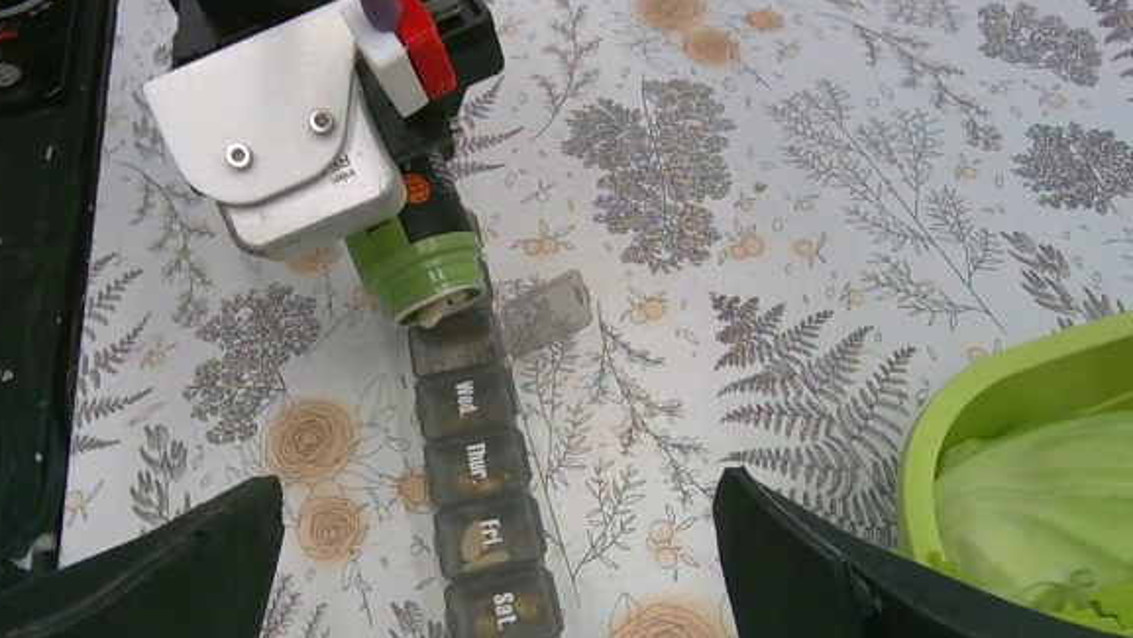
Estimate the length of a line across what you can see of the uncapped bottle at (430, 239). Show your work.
Physical size ≈ 4.6 cm
Edges: (360, 274), (469, 220)
Size in the image = √((469 - 360)² + (274 - 220)²) = 122 px
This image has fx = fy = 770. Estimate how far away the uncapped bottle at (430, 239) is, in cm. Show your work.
Distance = focal length × physical size / size in the image = 770 × 4.6 / 122 = 29.0 cm
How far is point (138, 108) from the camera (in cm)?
44.4
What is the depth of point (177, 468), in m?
0.333
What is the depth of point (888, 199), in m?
0.371
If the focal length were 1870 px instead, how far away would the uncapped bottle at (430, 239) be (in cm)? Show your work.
Distance = focal length × physical size / size in the image = 1870 × 4.6 / 122 = 70.5 cm
